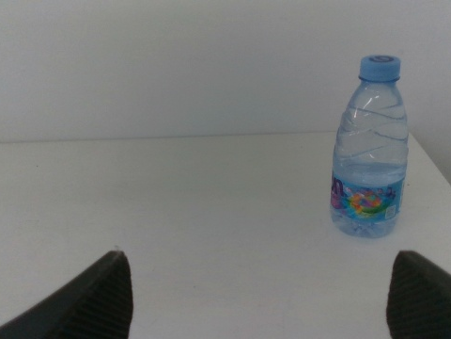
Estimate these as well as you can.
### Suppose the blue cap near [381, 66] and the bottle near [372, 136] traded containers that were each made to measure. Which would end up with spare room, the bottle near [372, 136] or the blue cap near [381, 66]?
The blue cap

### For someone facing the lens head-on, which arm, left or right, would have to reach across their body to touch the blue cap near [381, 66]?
Right

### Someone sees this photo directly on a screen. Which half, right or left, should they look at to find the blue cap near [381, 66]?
Right

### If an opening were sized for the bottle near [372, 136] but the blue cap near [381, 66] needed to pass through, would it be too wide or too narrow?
Too wide

